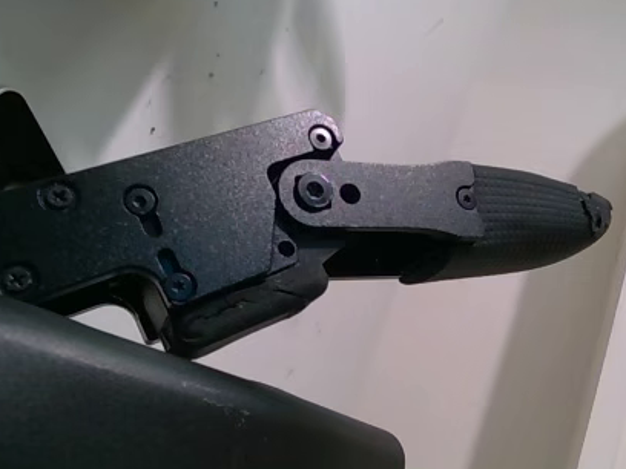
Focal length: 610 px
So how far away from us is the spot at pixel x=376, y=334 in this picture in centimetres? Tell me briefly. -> Its depth is about 74.4 cm.
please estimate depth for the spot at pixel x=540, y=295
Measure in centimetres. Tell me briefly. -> Depth: 97.4 cm.
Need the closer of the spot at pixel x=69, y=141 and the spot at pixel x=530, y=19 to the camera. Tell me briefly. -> It's the spot at pixel x=69, y=141.
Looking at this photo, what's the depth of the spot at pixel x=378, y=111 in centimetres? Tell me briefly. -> I'd estimate 53.2 cm.
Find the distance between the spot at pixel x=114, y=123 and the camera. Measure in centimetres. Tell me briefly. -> The camera is 26.0 cm from the spot at pixel x=114, y=123.
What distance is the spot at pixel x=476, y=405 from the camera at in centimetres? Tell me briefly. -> Approximately 90.8 cm.
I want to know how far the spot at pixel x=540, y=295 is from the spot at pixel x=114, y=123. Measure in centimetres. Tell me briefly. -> I'd say 86.2 cm.
